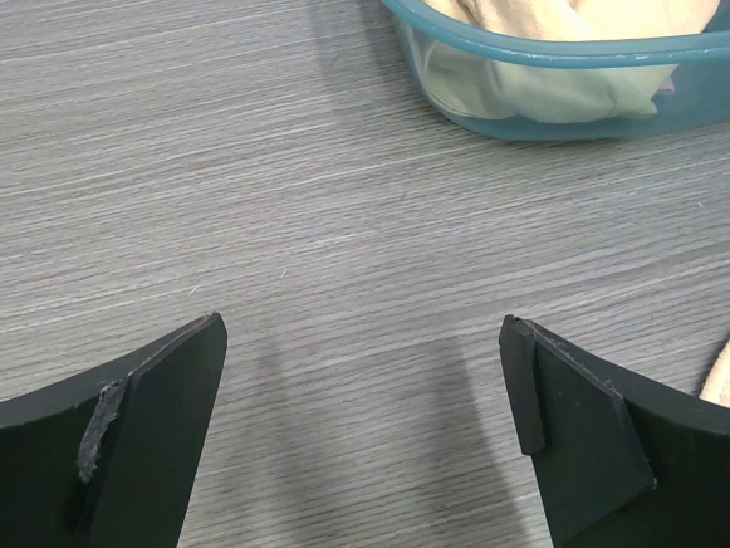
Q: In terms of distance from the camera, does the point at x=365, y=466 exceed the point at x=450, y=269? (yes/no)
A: no
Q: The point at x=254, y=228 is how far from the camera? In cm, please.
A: 22 centimetres
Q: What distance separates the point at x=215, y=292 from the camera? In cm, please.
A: 21 centimetres
